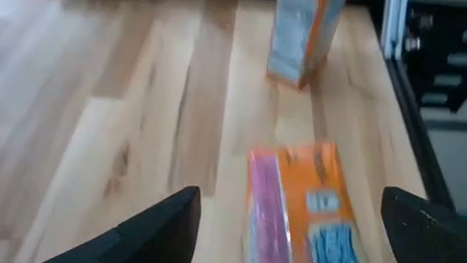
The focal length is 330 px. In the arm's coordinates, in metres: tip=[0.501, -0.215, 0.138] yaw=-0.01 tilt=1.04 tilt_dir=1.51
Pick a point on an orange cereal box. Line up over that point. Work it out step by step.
Orange cereal box: pixel (305, 229)
Where the gripper would land: (286, 233)
Gap right in the picture ≈ 0.008 m
Gap up in the picture ≈ 0.002 m
Picture right, in the arm's axes = (cos(yaw), sin(yaw)) = (cos(-0.01), sin(-0.01)) = (1.000, -0.010)
Picture up, in the arm's axes = (-sin(yaw), cos(yaw)) = (0.010, 1.000)
Move = gap right * picture right + gap up * picture up = 0.008 * (1.000, -0.010) + 0.002 * (0.010, 1.000) = (0.008, 0.002) m
New position = tip + move = (0.501, -0.215) + (0.008, 0.002) = (0.509, -0.213) m
Distance to move = sqrt(0.008^2 + 0.002^2) = 0.008 m
Lined up to begin with (within 0.02 m)? 0.008 < 0.02, so yes
